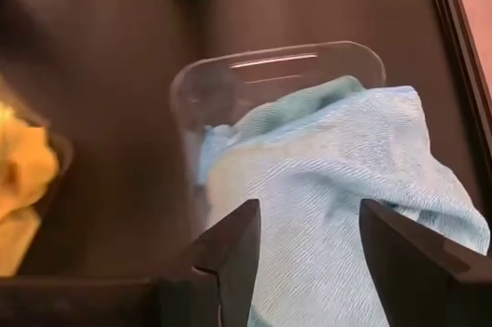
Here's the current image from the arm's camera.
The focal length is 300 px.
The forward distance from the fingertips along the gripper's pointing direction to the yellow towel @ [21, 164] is 14 cm.
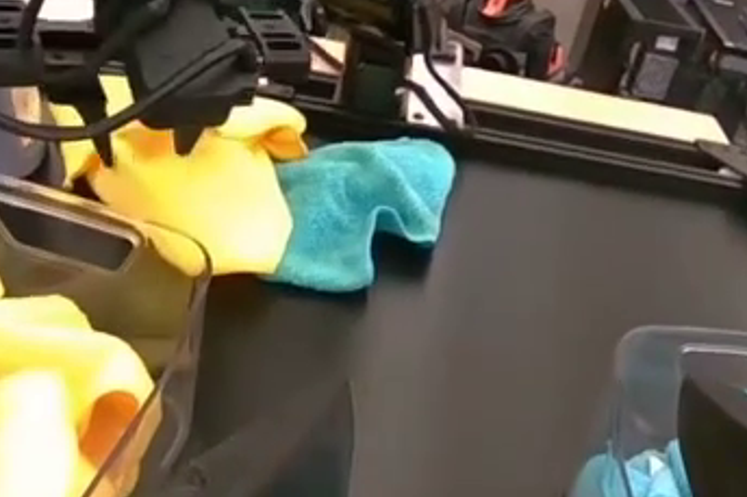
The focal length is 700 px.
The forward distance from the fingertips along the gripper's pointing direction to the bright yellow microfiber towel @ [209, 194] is 34 cm.
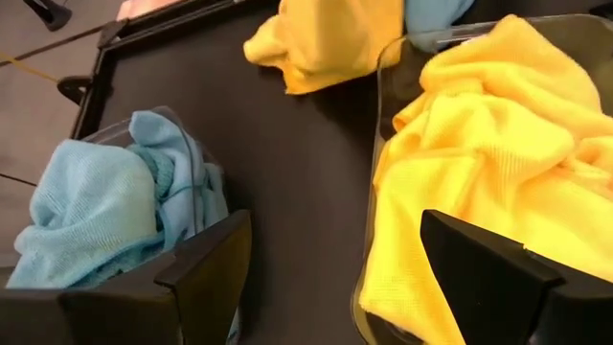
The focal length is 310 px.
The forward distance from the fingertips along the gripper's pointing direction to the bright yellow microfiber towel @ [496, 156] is 7 cm.
